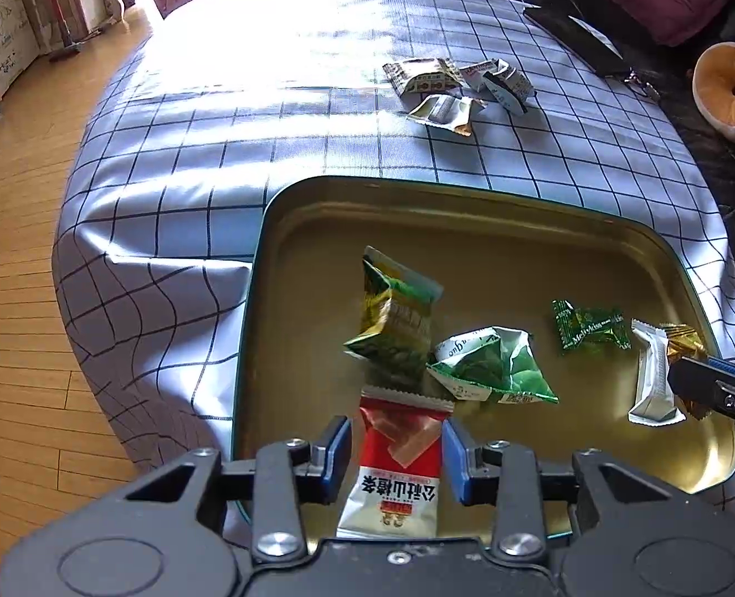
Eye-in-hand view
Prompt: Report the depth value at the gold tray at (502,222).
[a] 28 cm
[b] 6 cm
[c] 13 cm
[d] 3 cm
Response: a

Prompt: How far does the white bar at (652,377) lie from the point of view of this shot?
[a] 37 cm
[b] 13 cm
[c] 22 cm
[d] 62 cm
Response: c

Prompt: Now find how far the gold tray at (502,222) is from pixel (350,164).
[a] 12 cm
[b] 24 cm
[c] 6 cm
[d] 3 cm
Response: a

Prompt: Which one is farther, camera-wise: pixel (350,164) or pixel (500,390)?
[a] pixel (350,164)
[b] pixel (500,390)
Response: a

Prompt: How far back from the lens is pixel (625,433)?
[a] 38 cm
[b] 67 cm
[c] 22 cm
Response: c

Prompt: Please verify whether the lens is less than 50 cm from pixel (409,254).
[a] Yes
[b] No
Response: a

